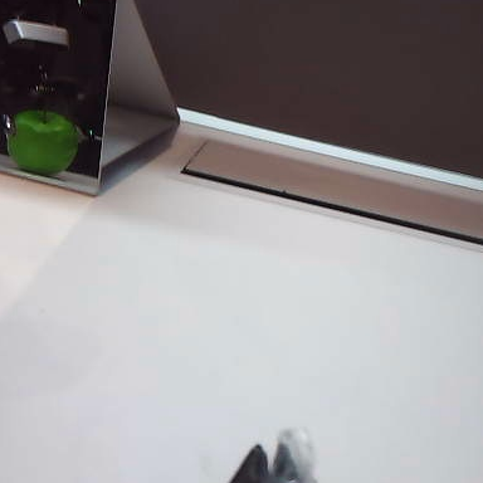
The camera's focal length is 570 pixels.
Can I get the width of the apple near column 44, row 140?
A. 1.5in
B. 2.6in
B
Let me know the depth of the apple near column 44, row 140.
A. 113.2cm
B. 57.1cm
B
